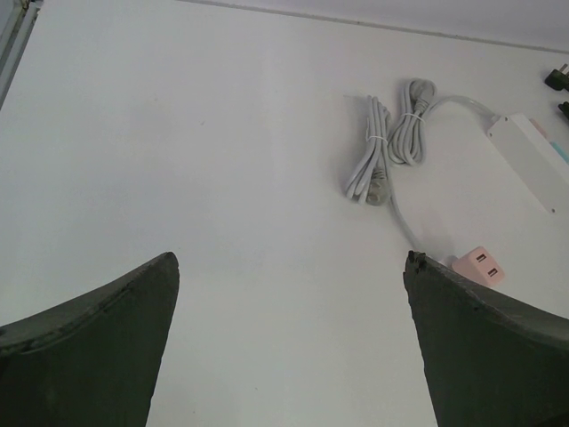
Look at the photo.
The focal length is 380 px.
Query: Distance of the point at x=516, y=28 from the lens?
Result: ~70.8 centimetres
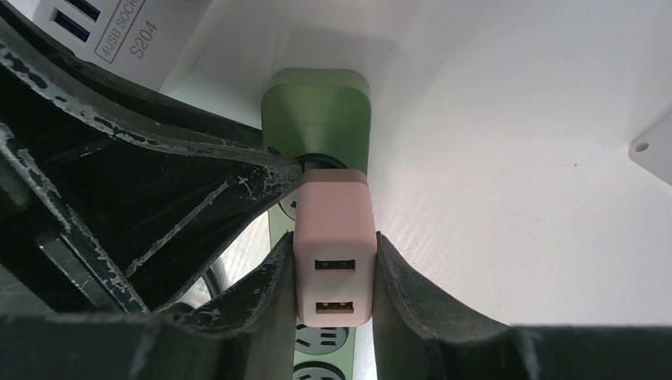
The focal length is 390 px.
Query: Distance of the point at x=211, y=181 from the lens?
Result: ~13.3 centimetres
